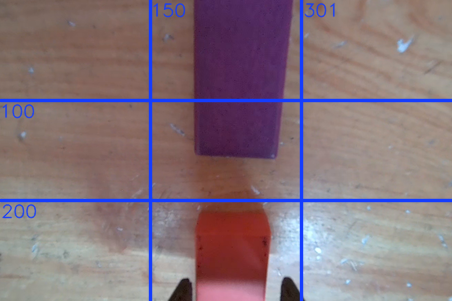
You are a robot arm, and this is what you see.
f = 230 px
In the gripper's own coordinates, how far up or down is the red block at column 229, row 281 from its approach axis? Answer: Looking through the wrist camera, the vertical separation between the gripper's forward line and the red block at column 229, row 281 is 8 mm up.
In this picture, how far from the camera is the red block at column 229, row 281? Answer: The red block at column 229, row 281 lies at roughly 89 mm from the camera.
